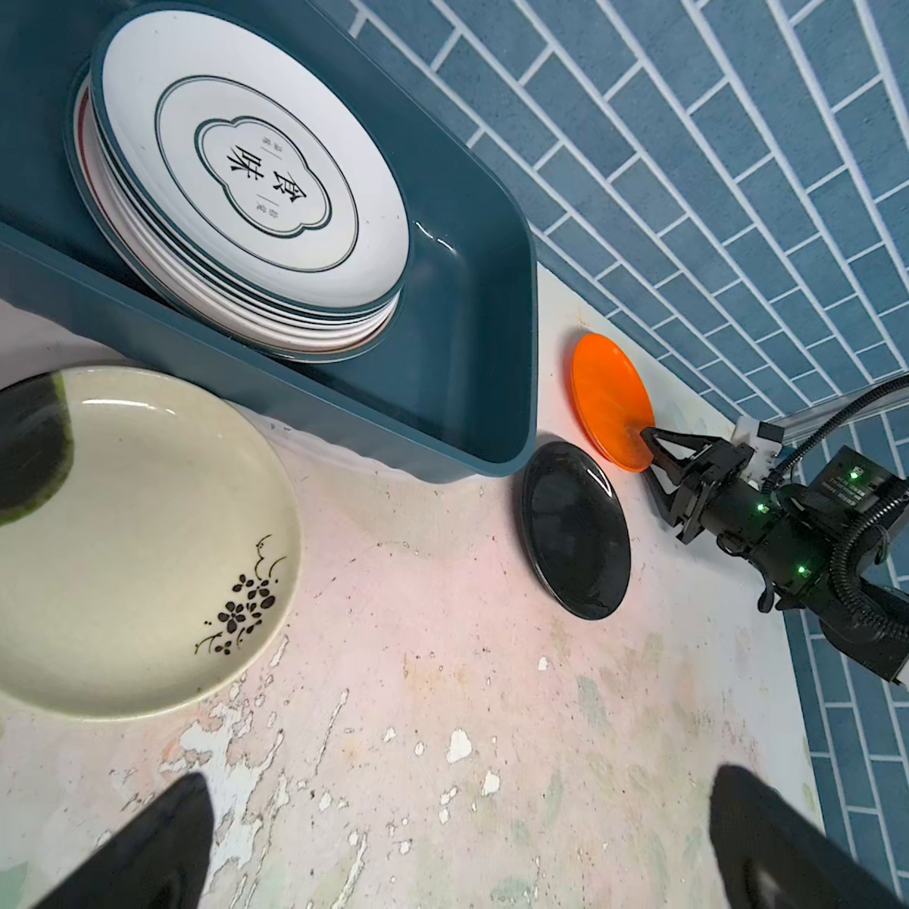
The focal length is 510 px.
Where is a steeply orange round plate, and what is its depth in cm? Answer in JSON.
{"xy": [607, 392], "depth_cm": 57.6}
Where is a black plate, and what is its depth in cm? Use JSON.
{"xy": [572, 519], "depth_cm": 46.5}
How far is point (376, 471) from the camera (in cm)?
34.5
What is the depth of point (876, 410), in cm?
79.8
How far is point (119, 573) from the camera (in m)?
0.234
